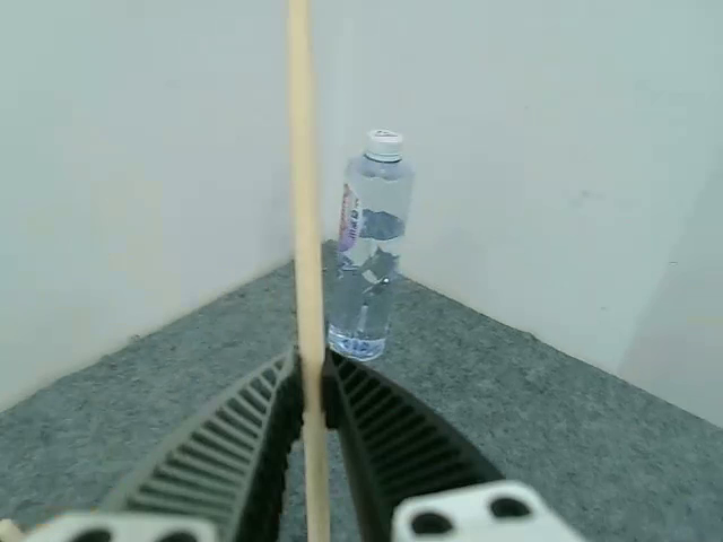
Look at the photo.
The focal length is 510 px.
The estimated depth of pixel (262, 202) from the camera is 0.61 meters.
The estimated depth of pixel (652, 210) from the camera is 0.49 meters.
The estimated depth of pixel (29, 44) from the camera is 0.35 meters.
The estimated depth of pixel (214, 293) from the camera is 0.60 meters.
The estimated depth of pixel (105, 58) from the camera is 0.40 meters.
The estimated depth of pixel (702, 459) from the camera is 0.48 meters.
